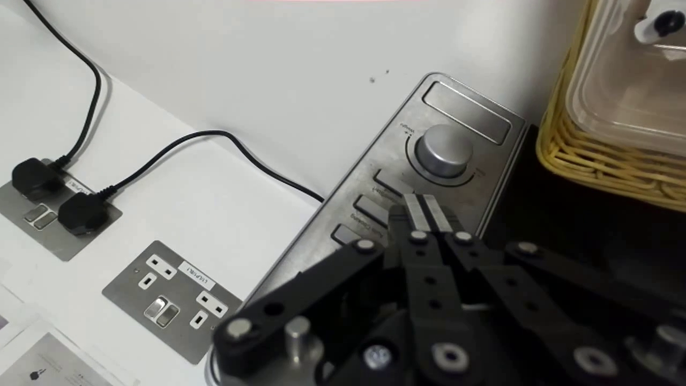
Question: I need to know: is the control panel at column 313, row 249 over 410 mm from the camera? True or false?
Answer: false

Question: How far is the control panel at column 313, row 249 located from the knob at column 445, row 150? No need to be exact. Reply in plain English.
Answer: Straight-line distance, the control panel at column 313, row 249 to the knob at column 445, row 150: 97 mm.

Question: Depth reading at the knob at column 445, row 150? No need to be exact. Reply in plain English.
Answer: The camera sees the knob at column 445, row 150 at a depth of 212 mm.

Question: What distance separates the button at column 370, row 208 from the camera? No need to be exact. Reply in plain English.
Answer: The depth of the button at column 370, row 208 is 194 mm.

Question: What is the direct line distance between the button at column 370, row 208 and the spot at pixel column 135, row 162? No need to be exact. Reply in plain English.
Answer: The distance separating the button at column 370, row 208 and the spot at pixel column 135, row 162 is roughly 461 mm.

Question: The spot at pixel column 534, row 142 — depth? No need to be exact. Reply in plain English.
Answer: In camera coordinates, the spot at pixel column 534, row 142 has a depth of 263 mm.

